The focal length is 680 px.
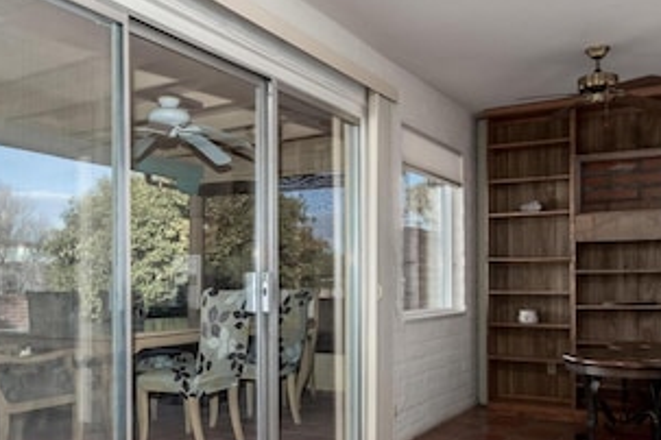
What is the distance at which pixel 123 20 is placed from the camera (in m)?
2.56

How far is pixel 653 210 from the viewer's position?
5335 mm

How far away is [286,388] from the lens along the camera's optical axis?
356 centimetres

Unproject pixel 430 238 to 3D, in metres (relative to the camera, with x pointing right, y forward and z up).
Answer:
(0.80, 5.43, -0.16)

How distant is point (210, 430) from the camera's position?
314 centimetres

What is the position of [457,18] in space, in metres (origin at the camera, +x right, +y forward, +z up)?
(0.71, 3.92, 1.12)

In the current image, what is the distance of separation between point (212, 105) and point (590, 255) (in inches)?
150

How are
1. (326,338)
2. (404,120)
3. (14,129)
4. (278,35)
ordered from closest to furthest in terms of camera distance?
1. (14,129)
2. (278,35)
3. (326,338)
4. (404,120)

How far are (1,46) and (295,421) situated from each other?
2.36m

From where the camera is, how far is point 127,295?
8.23 feet

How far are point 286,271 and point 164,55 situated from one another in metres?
1.30

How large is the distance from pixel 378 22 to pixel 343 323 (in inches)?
70.0

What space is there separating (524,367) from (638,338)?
95 cm

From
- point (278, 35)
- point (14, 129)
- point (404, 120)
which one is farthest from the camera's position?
point (404, 120)

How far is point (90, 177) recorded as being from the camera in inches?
96.0

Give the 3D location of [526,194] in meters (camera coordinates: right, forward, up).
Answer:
(1.71, 5.98, 0.20)

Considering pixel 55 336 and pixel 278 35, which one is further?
pixel 278 35

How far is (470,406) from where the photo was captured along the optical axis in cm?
577

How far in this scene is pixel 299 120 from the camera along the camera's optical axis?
12.4 feet

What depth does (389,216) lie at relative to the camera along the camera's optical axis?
14.5 ft

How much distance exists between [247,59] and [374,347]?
1.90 meters

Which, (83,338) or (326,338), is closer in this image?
(83,338)

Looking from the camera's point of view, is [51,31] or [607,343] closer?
[51,31]
